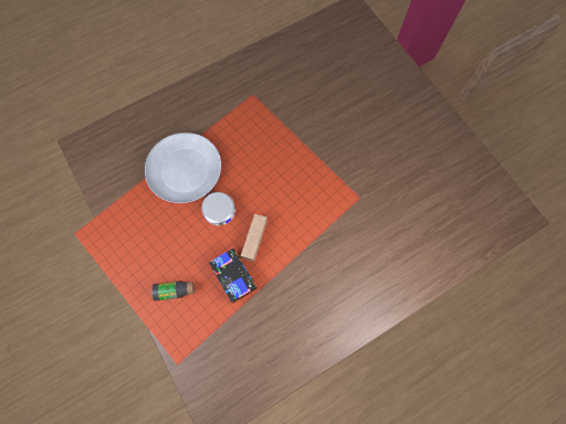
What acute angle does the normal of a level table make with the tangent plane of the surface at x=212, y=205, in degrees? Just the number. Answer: 90
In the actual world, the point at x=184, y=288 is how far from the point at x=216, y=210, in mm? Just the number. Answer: 212
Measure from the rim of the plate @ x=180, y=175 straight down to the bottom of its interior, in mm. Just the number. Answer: 24
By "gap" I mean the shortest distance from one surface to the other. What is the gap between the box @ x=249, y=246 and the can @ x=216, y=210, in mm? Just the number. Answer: 55
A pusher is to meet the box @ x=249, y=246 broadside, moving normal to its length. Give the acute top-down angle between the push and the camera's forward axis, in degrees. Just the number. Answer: 74
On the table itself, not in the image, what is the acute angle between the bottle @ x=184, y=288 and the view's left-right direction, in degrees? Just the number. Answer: 7
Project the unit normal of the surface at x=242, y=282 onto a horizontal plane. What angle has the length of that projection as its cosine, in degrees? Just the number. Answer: 90
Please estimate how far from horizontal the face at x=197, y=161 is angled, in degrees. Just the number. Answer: 0
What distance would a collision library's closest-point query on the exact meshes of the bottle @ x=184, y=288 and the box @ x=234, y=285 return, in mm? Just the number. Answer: 57
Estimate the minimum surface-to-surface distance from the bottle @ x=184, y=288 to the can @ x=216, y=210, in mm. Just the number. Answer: 157
